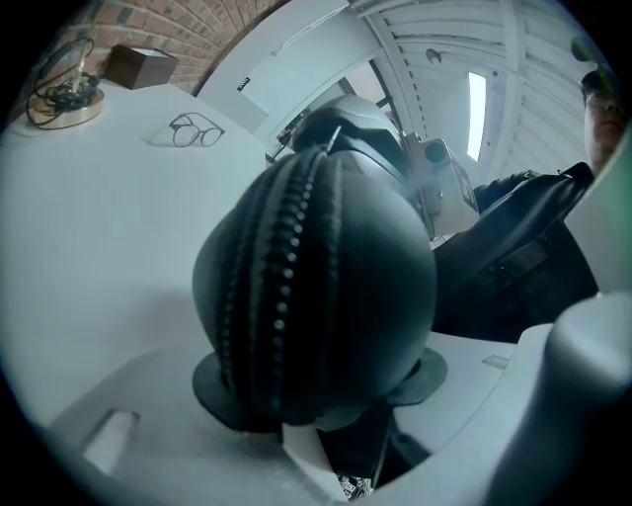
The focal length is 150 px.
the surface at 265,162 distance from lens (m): 0.467
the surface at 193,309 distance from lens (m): 0.128
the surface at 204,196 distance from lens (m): 0.211
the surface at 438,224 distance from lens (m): 0.115
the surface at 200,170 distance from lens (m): 0.225
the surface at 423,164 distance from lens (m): 0.102
